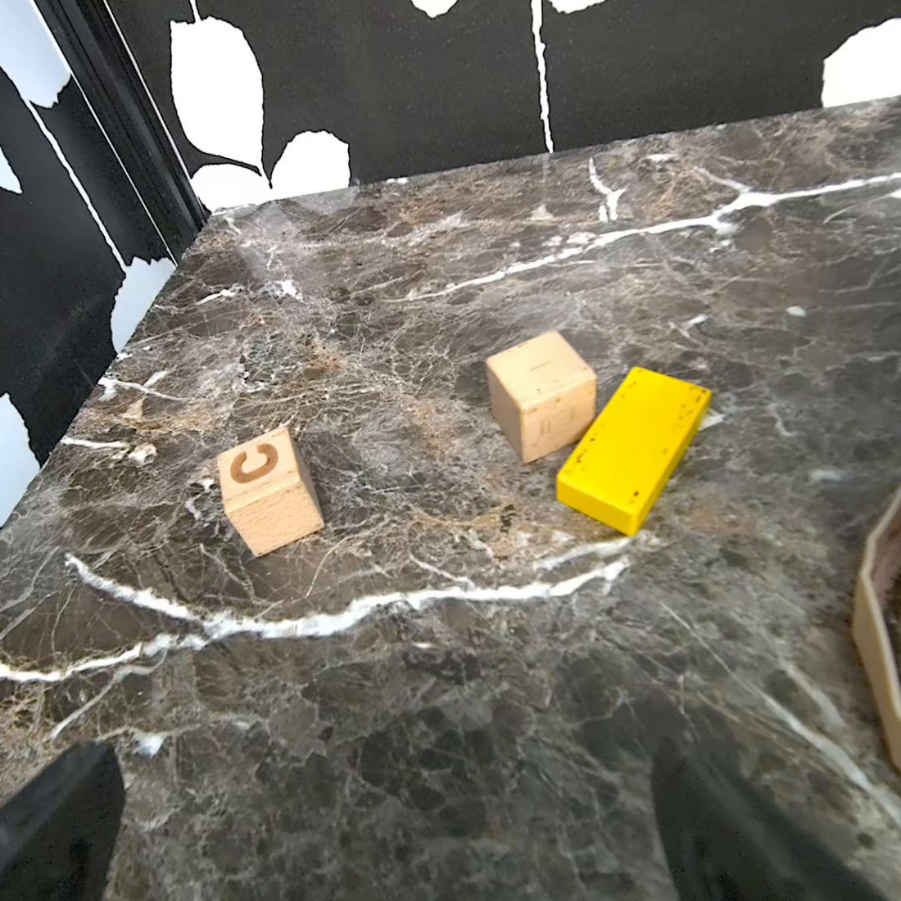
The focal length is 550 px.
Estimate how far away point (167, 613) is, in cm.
21.1
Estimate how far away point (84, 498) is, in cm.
26.4
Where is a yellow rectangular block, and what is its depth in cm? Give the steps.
Pixel: (629, 453)
Edges: (590, 515), (672, 378)
Apparent span = √((672 − 590)² + (515 − 378)²) = 160 px
Real span ≈ 5.8 cm
Distance = focal length × real span ÷ apparent span = 550 × 5.8 ÷ 160 = 19.9 cm
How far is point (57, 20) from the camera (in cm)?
35.8
